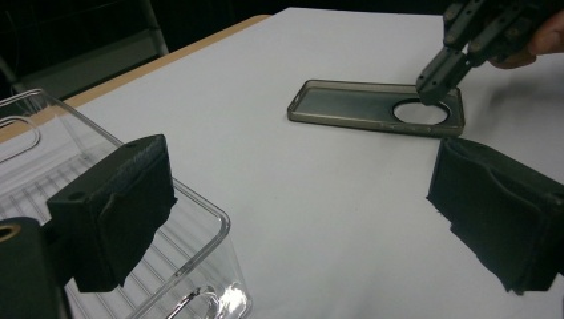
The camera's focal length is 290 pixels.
For this image, is the camera closer to pixel (193, 188) or not, when compared with pixel (140, 110)? Yes or no?
Answer:
yes
Depth check: which is nearer the camera, pixel (93, 267) or pixel (394, 138)?
Answer:
pixel (93, 267)
Find the depth of pixel (128, 93). (in cm) No need to be exact. Number only.
Answer:
40
